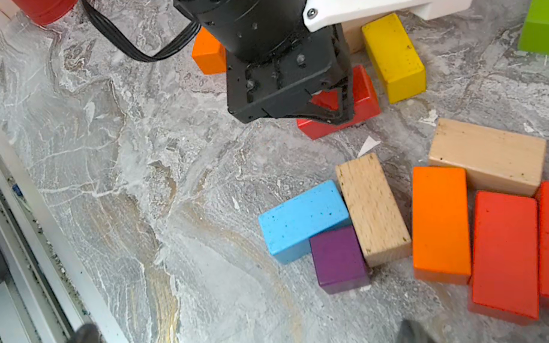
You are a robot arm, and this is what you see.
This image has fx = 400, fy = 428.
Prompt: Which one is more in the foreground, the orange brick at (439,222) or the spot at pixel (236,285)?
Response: The orange brick at (439,222).

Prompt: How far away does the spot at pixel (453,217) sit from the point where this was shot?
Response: 247 mm.

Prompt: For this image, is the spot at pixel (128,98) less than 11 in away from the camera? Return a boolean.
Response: False

